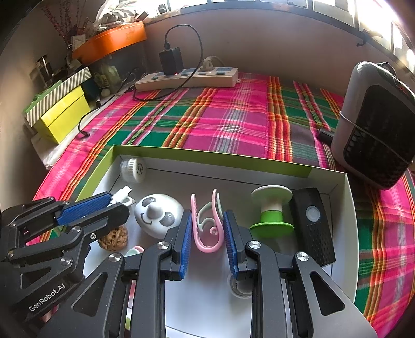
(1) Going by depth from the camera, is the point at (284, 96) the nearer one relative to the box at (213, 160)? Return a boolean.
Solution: False
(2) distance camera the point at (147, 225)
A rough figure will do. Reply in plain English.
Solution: It's 0.11 m away.
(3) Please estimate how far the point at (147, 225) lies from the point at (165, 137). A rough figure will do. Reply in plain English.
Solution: About 0.13 m apart.
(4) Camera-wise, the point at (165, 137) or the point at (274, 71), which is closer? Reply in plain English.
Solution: That's the point at (165, 137).
